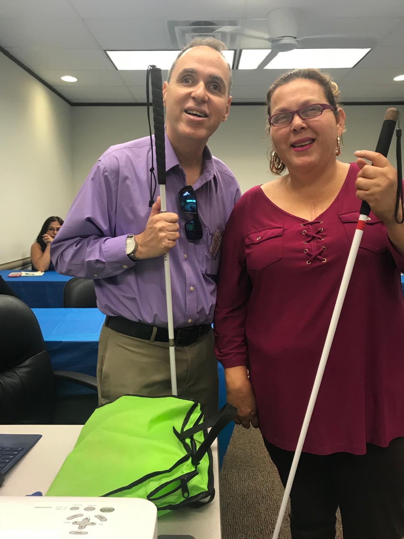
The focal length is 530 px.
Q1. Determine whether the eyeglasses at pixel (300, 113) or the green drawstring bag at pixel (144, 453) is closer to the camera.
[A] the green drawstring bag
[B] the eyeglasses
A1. A

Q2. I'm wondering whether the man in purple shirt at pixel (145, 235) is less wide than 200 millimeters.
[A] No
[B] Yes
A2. A

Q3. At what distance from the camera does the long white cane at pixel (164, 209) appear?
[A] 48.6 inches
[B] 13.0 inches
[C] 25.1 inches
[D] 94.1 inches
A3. A

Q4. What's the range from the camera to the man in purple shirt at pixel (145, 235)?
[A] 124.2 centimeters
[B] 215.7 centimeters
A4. A

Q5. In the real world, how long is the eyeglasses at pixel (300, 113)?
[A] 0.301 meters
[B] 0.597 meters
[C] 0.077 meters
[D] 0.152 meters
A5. D

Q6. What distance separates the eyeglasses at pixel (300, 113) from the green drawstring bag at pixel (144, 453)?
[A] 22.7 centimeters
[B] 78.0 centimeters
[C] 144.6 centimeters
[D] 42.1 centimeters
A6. B

